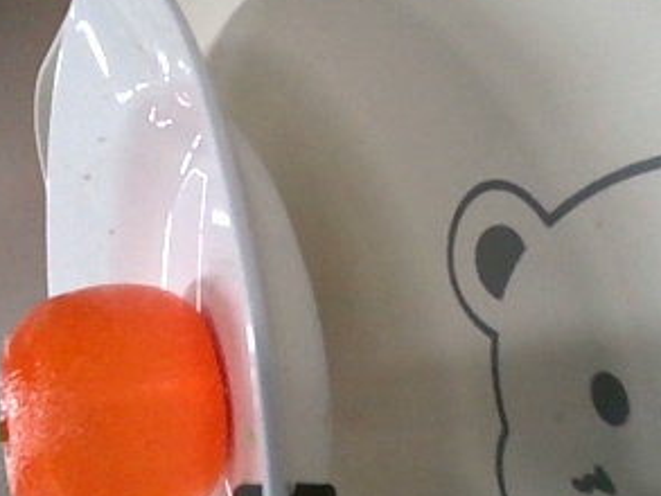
Point to the orange, then give the depth in millimetres.
x=113, y=415, 231 mm

What's the camera depth reading for the plate at x=197, y=219?
Approx. 255 mm

Distance, the surface at x=165, y=50 to the tray at x=567, y=16?
Approx. 104 mm

